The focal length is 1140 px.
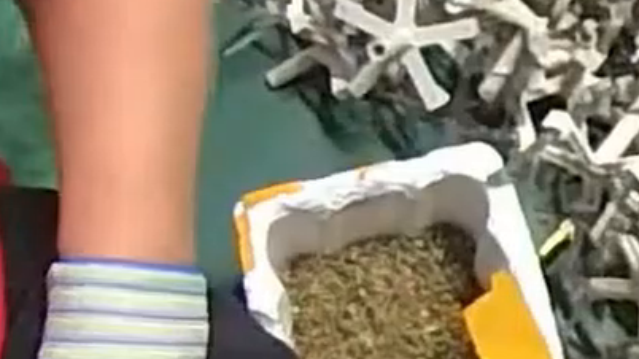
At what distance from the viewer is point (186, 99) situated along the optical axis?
38.4 centimetres

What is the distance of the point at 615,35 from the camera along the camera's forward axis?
0.89 m

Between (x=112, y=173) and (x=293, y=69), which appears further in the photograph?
(x=293, y=69)

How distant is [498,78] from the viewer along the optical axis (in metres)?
0.87

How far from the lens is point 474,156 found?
0.80 metres

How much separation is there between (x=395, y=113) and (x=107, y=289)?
62.1 cm

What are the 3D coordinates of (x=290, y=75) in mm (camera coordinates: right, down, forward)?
(-25, -89, 977)

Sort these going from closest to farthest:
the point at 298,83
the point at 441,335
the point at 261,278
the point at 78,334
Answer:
1. the point at 78,334
2. the point at 261,278
3. the point at 441,335
4. the point at 298,83

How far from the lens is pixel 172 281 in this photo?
1.249ft

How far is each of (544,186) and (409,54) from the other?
0.508 ft

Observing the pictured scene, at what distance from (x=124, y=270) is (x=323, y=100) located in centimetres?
61.8

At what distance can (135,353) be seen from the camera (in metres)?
0.37

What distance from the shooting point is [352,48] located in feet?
3.02

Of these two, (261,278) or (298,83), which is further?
(298,83)

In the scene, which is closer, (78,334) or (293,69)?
(78,334)

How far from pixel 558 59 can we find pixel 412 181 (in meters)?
0.18

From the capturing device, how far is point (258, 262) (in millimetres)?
784

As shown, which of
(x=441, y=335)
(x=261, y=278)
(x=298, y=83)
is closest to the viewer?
(x=261, y=278)

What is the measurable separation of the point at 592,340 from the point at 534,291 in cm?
13.4

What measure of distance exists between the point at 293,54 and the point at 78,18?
1.963 ft

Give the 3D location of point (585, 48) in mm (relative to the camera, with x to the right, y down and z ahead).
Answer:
(200, -98, 861)

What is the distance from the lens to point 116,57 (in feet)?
1.26

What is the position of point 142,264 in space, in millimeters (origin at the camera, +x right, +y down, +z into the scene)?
(-58, 28, 372)
